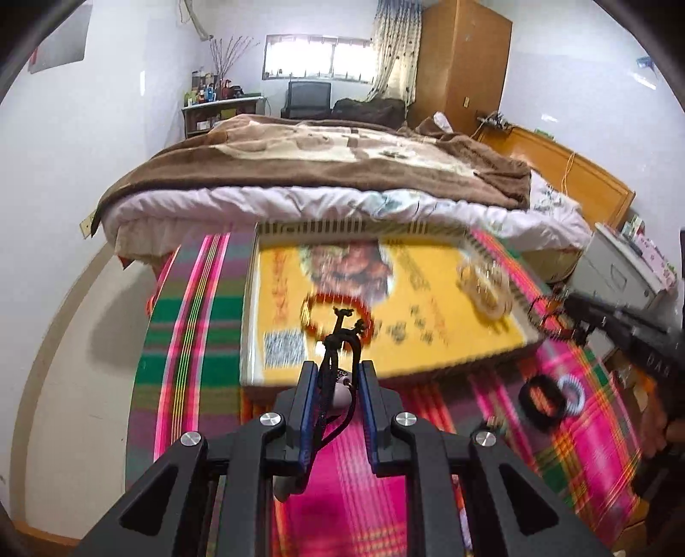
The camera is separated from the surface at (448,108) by 157.7 centimeters.
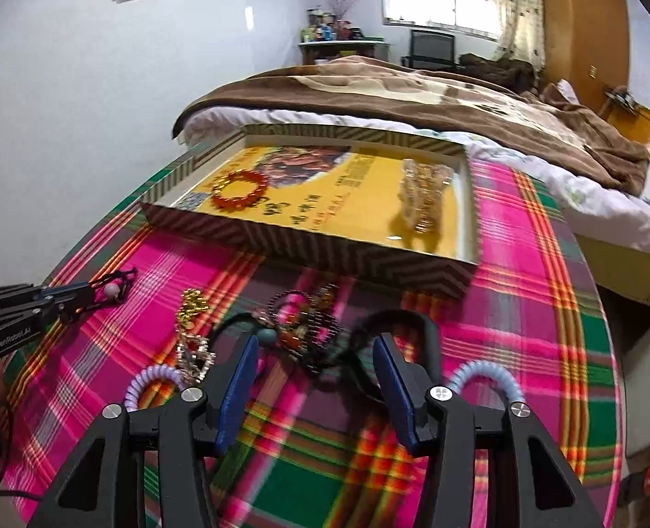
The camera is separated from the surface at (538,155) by 53.3 centimeters.
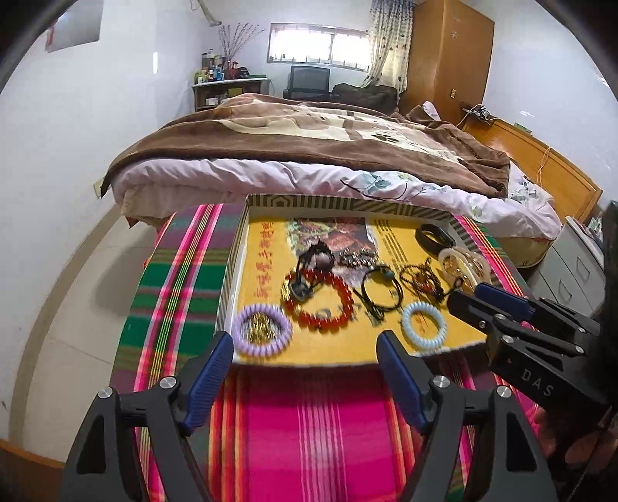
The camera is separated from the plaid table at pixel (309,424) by 15.5 centimeters.
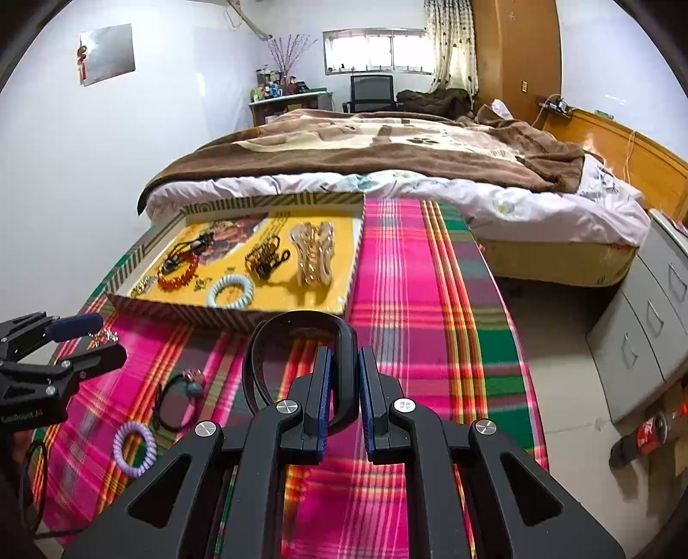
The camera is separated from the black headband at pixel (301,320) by 13.7 centimeters.
